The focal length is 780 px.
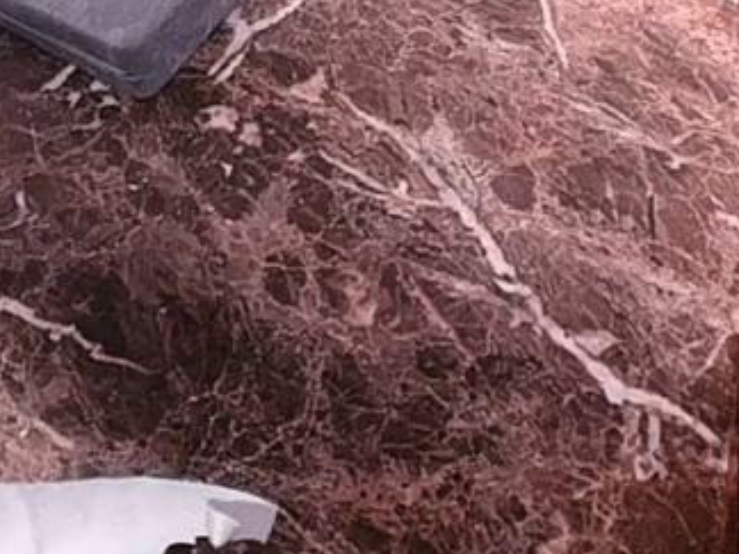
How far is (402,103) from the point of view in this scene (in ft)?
0.924

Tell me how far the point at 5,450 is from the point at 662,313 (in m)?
0.221

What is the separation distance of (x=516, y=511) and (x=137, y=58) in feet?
0.653

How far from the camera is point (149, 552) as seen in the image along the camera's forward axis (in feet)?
0.380

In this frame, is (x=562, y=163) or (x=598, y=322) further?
(x=562, y=163)

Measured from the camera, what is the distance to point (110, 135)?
28.3 cm

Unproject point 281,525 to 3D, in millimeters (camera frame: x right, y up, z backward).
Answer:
(-24, -75, -228)

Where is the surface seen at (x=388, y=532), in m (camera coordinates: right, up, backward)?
(0.008, -0.076, -0.227)

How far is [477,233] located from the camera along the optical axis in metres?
0.261

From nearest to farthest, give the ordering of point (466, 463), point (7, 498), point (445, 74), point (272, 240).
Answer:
1. point (7, 498)
2. point (466, 463)
3. point (272, 240)
4. point (445, 74)

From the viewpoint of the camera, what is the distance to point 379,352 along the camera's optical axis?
0.812 ft

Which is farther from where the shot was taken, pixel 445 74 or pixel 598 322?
pixel 445 74

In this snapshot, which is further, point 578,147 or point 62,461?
point 578,147

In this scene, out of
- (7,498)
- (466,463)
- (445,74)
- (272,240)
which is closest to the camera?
(7,498)

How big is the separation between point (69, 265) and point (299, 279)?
83 millimetres

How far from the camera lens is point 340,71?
28.9 cm

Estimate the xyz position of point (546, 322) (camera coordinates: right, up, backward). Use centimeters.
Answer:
(5.7, -1.5, -24.8)

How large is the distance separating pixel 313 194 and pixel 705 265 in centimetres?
13.8

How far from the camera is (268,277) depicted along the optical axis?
0.259 meters

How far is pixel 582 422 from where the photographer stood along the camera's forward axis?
0.774 feet

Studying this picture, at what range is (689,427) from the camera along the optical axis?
23.3 cm

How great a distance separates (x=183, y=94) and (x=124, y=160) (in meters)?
0.035

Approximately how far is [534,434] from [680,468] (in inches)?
1.91
